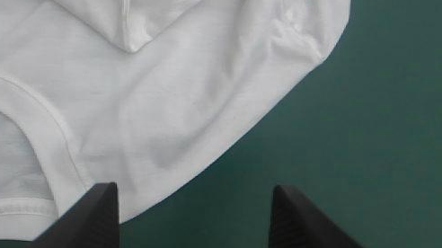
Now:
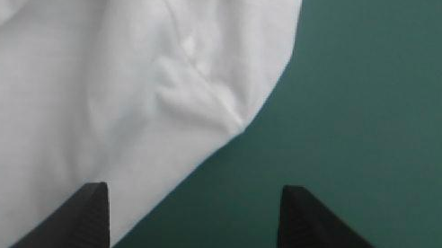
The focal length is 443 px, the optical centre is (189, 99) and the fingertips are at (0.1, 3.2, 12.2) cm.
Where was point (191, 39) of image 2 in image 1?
[290, 11]
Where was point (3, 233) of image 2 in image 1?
[192, 111]
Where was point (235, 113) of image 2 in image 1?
[317, 51]
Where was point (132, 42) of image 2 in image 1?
[262, 8]
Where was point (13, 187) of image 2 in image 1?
[196, 90]
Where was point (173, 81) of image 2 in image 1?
[281, 33]
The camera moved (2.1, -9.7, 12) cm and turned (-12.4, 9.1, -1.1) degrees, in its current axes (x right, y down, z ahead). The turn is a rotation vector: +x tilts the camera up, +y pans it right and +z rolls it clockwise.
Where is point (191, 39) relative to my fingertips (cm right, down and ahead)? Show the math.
Same point in image 1: (290, 11)
Lens distortion: small
Corrected for the turn = (290, 11) rotated by (12.4, -9.1, 1.1) degrees = (225, -90)
Shift in y = -90 - 39 = -129 px
Pixels from centre = -90 - 99 = -189 px
Depth = (focal length × move down - pixels from centre × move ahead) / shift = (443 × (-9.7) - (-189) × 12) / (-129) = (-4297.1 - (-2268)) / (-129) = -2029.1 / (-129) = 15.7 cm
Right of the camera = (x - centre x) × depth / focal length = (191 - 189) × 15.7 / 443 = 0.1 cm
Down from the camera = (y - centre y) × depth / focal length = (39 - 99) × 15.7 / 443 = -2.1 cm
From the fingertips = (right, down, depth) - fingertips = (0.1, -2.1, 15.7) - (0.1, 3.2, 12.2) = (0.0, -5.3, 3.5) cm
Between the fingers? no
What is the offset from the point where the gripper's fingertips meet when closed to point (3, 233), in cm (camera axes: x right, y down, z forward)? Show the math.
Same point in image 1: (192, 111)
Lens distortion: small
Corrected for the turn = (192, 111) rotated by (12.4, -9.1, 1.1) degrees = (121, 13)
Shift in y = 13 - 233 = -220 px
Pixels from centre = 13 - 99 = -86 px
Depth = (focal length × move down - pixels from centre × move ahead) / shift = (443 × (-9.7) - (-86) × 12) / (-220) = (-4297.1 - (-1032)) / (-220) = -3265.1 / (-220) = 14.8 cm
Right of the camera = (x - centre x) × depth / focal length = (3 - 189) × 14.8 / 443 = -6.2 cm
Down from the camera = (y - centre y) × depth / focal length = (233 - 99) × 14.8 / 443 = 4.5 cm
From the fingertips = (right, down, depth) - fingertips = (-6.2, 4.5, 14.8) - (0.1, 3.2, 12.2) = (-6.3, 1.3, 2.6) cm
Between the fingers? no
